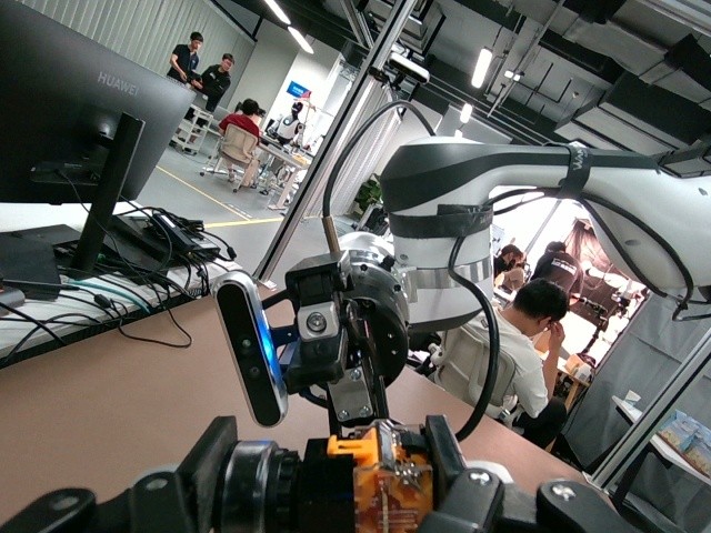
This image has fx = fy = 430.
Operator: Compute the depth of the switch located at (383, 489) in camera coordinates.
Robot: It's roughly 12.7 centimeters from the lens.
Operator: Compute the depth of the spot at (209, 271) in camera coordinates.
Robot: It's roughly 120.9 centimeters from the lens.
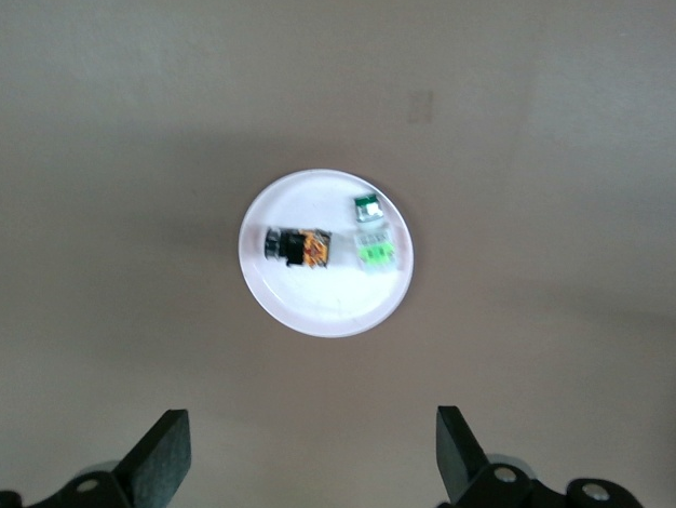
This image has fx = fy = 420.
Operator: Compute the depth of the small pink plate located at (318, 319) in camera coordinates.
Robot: It's roughly 48.2 centimeters from the lens.
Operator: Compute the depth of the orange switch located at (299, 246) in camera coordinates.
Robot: It's roughly 43.1 centimeters from the lens.
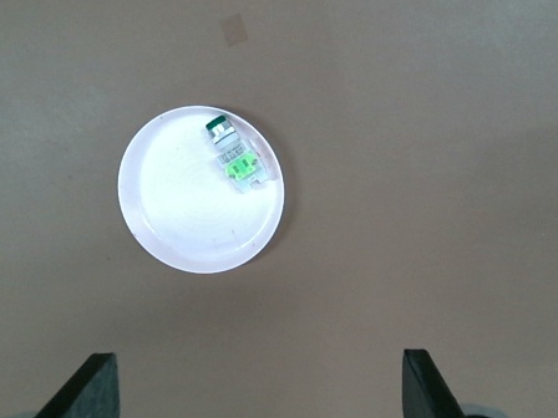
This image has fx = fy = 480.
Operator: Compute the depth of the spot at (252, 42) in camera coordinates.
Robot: It's roughly 50.6 centimeters from the lens.
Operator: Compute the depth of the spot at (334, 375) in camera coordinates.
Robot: It's roughly 57.2 centimeters from the lens.
